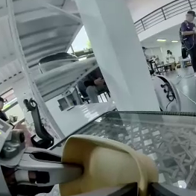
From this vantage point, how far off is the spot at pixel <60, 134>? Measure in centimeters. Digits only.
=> 72.8
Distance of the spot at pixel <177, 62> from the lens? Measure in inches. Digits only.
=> 181.9
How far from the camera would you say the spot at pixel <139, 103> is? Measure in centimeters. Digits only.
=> 71.4
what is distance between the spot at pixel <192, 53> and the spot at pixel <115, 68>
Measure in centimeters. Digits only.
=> 253.6
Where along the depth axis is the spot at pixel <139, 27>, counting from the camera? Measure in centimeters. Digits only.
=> 623.9
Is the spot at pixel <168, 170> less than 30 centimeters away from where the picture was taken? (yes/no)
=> Yes.
